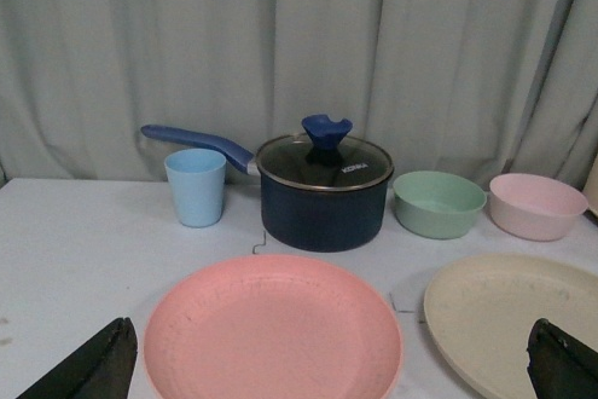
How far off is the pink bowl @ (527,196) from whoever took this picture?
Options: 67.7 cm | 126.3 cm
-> 67.7 cm
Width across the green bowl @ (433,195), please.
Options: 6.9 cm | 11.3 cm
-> 11.3 cm
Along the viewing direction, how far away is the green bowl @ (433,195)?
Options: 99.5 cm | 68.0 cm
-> 68.0 cm
